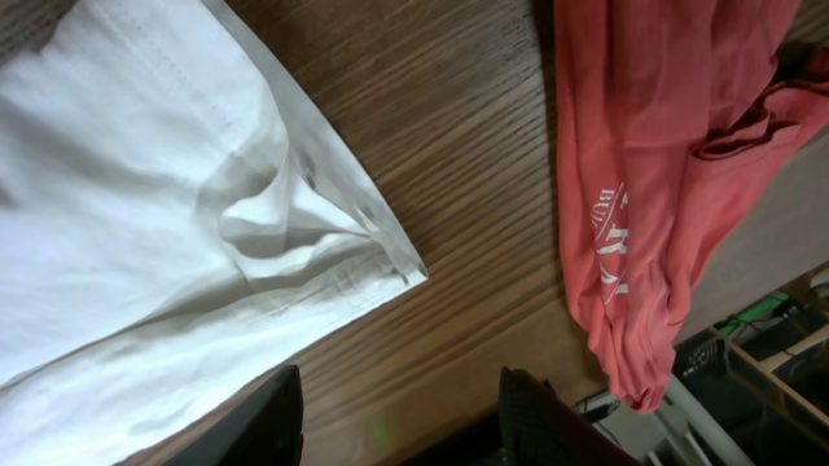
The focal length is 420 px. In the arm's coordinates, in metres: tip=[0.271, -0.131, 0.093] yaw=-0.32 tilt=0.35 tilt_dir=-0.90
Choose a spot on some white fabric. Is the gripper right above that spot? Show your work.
White fabric: pixel (205, 244)
Spot straight below the gripper: (342, 183)
Error right in the picture ~ -0.059 m
Error up in the picture ~ -0.024 m
Picture right, in the arm's axes = (cos(yaw), sin(yaw)) = (cos(-0.32), sin(-0.32)) = (0.949, -0.315)
Picture up, in the arm's axes = (-sin(yaw), cos(yaw)) = (0.315, 0.949)
Move = error right * picture right + error up * picture up = -0.059 * (0.949, -0.315) + (-0.024) * (0.315, 0.949) = (-0.064, -0.004) m
Goal = tip + move = (0.271, -0.131) + (-0.064, -0.004) = (0.207, -0.135) m
Distance to move = sqrt((-0.064)**2 + (-0.004)**2) = 0.064 m
Lined up (within 0.02 m)? 0.064 >= 0.02, so no
